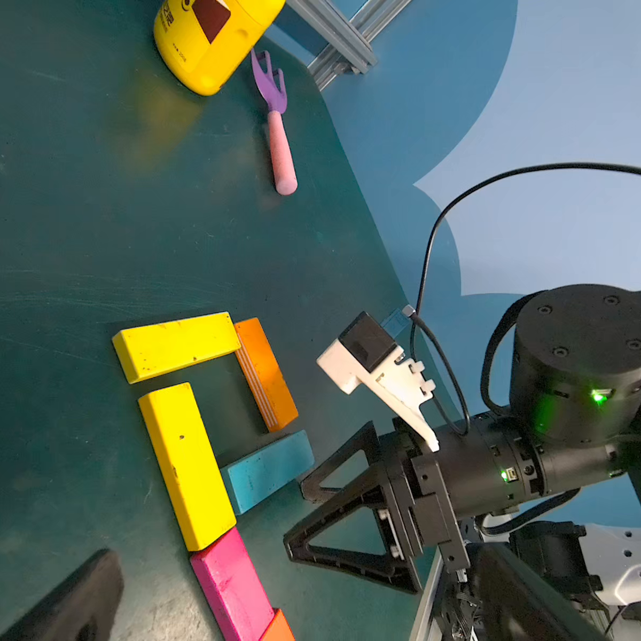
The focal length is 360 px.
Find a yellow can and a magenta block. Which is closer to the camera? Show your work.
Yellow can: pixel (207, 34), depth ≈ 28.9 cm
Magenta block: pixel (225, 570), depth ≈ 20.6 cm
Compare the depths: 20.6 < 28.9
Answer: magenta block
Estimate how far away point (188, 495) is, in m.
0.203
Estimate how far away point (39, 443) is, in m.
0.169
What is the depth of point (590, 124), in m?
0.495
